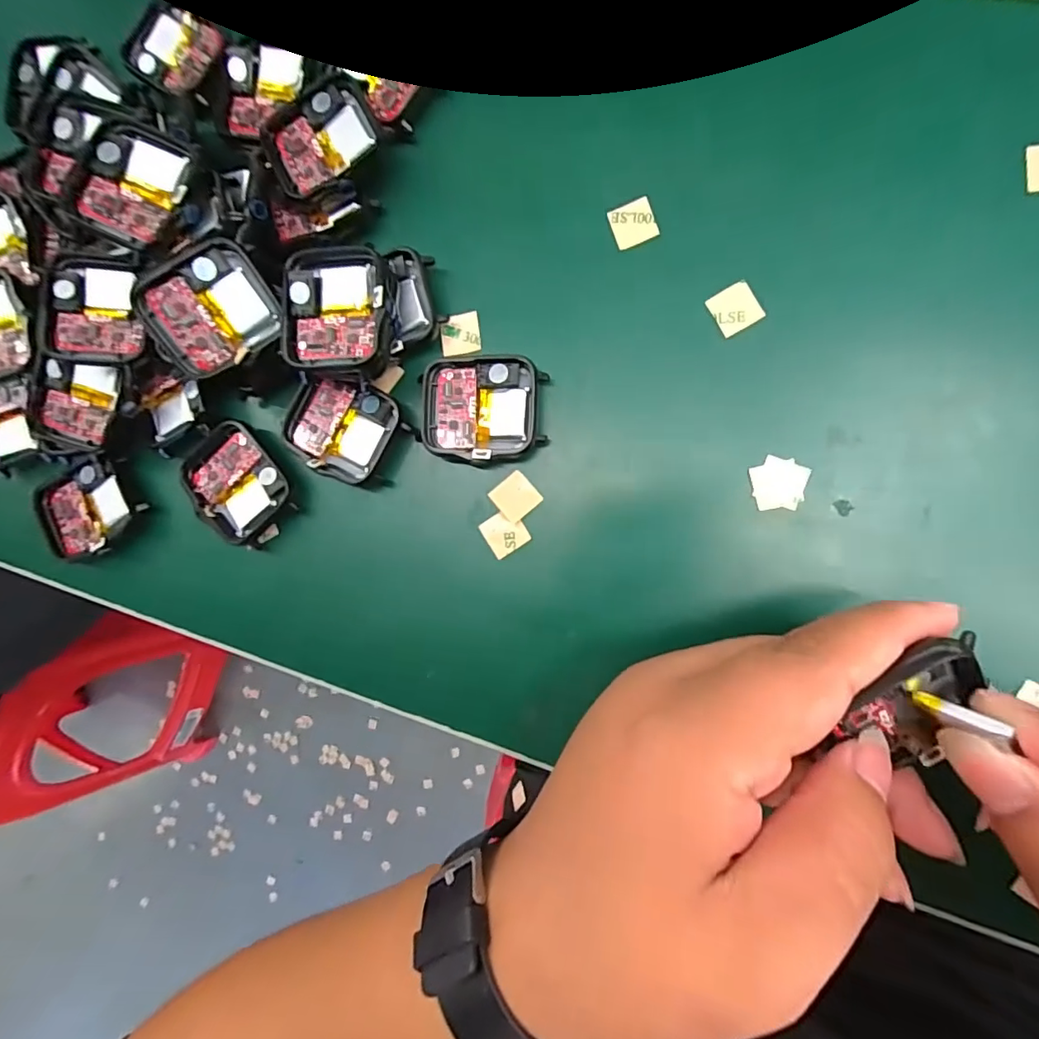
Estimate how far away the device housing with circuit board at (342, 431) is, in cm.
20.5
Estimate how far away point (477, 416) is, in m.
0.193
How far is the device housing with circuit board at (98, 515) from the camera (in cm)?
22.3
